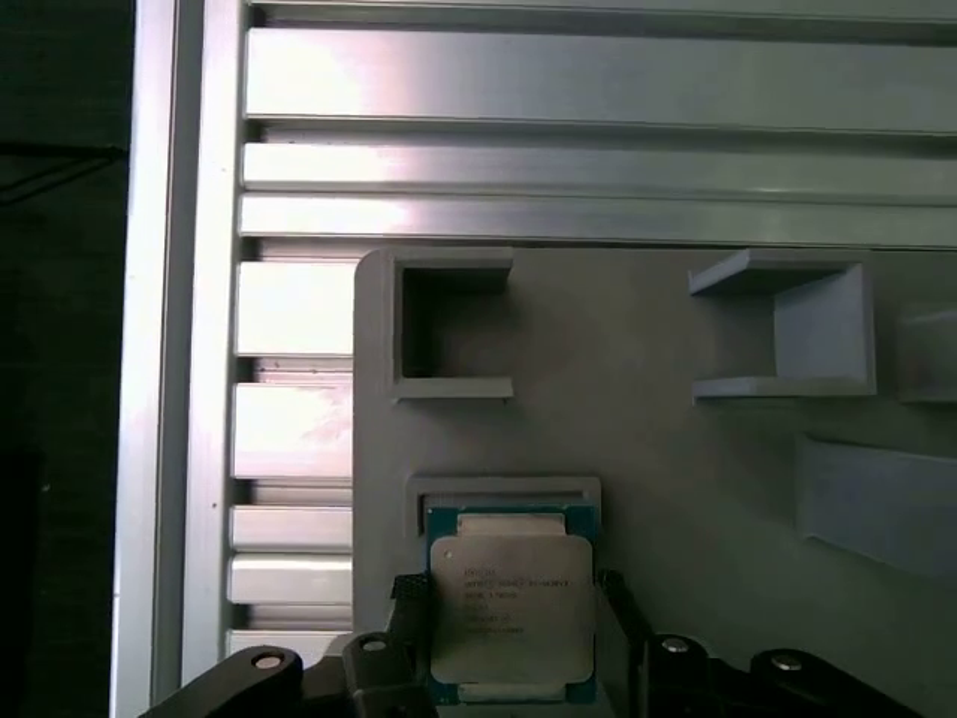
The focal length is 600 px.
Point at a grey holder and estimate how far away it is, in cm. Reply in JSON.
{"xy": [818, 290], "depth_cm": 16.6}
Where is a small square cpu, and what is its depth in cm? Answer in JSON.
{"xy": [513, 569], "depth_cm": 15.2}
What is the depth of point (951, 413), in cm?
19.1
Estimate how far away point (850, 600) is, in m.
0.19
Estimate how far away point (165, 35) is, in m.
0.20
